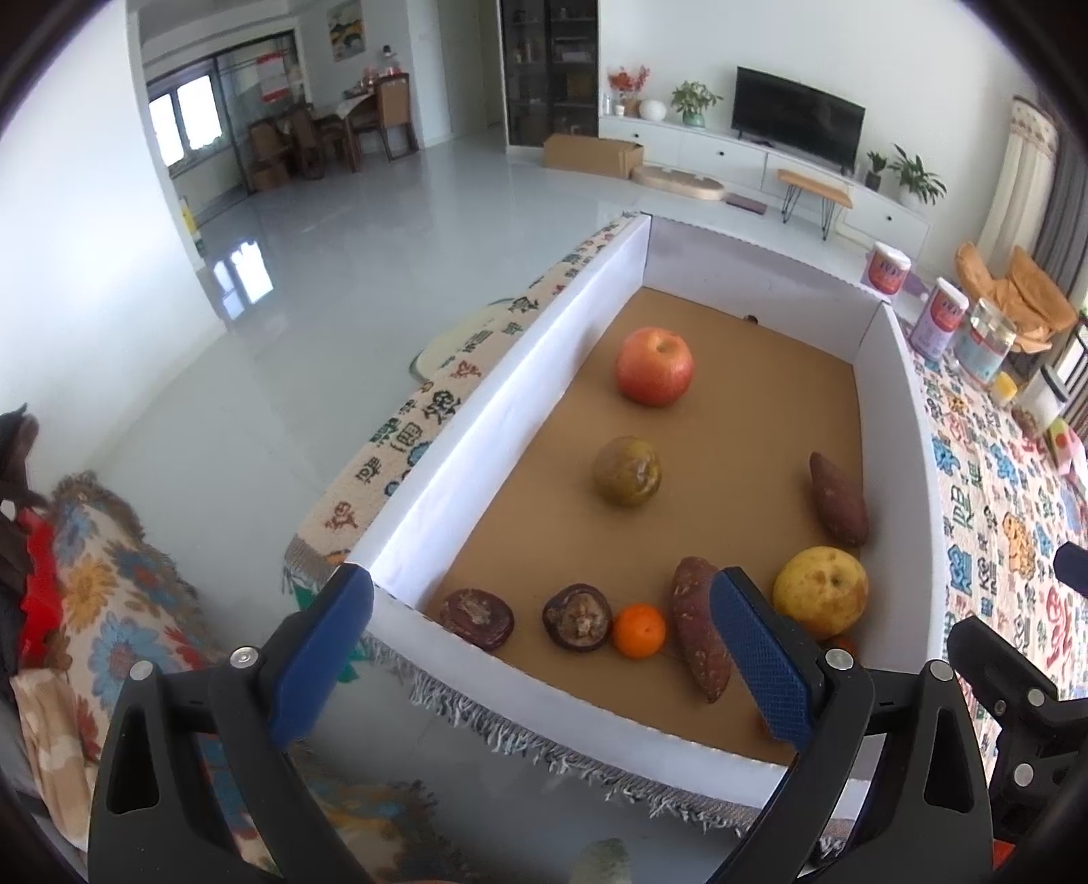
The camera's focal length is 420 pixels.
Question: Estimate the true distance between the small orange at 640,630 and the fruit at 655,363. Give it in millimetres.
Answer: Roughly 203 millimetres in a straight line.

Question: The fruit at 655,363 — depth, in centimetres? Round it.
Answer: It's 32 centimetres away.

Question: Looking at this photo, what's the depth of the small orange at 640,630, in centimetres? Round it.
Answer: About 22 centimetres from the camera.

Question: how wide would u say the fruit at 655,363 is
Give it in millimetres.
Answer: Around 65 millimetres across.

